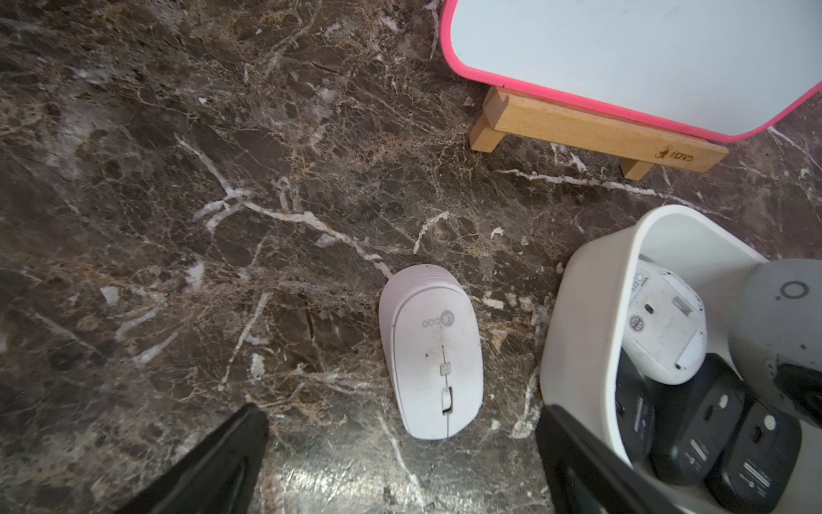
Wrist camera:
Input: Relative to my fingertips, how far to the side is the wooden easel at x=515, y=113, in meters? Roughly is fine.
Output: Right 0.07 meters
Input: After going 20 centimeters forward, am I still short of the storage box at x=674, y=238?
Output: No
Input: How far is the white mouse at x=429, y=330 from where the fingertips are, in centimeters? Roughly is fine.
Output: 7 centimeters
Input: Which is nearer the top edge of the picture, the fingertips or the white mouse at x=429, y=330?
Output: The white mouse at x=429, y=330
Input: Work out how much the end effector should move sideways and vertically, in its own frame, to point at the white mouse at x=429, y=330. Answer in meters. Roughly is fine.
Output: Right 0.02 meters, down 0.02 meters
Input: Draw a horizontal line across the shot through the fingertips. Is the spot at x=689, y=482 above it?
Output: No
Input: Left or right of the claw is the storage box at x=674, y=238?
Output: Right
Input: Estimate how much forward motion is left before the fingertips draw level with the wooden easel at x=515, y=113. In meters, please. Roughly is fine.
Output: 0.12 meters
